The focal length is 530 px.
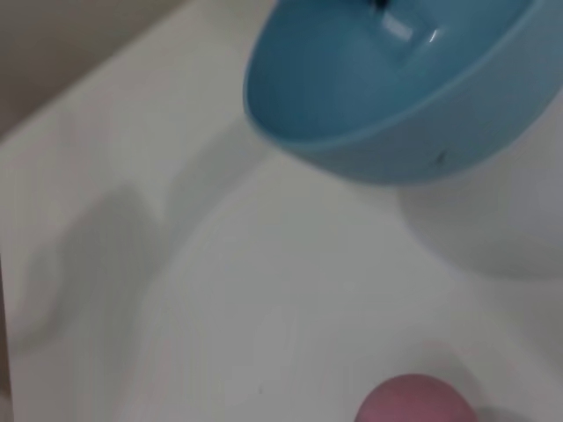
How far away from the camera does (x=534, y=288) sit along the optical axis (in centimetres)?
25.1

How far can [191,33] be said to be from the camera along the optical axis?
52.8 centimetres

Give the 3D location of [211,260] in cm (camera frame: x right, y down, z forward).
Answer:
(-5.0, 3.2, 35.3)

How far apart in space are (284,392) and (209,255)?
11.4cm

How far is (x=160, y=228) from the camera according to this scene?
1.291 feet

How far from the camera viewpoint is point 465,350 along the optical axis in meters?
0.249

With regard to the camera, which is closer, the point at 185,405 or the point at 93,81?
the point at 185,405

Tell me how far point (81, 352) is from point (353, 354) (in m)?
0.195

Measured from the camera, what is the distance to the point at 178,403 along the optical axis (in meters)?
0.305

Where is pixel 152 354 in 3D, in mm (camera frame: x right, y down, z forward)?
(-84, 89, 333)

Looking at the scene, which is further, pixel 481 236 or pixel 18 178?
pixel 18 178

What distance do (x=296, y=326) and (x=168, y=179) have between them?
7.18 inches

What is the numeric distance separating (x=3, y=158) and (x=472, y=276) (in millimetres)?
493

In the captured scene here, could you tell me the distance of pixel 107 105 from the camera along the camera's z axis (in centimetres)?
52.4

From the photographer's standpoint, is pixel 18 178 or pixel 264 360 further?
pixel 18 178

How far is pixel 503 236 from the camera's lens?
272 mm

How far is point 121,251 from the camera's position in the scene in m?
0.399

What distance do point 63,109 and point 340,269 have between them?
15.48 inches

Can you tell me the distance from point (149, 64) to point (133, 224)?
19.7 centimetres

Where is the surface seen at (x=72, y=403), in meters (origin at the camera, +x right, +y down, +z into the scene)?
(-0.136, 0.121, 0.341)

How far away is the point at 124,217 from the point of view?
0.419 meters
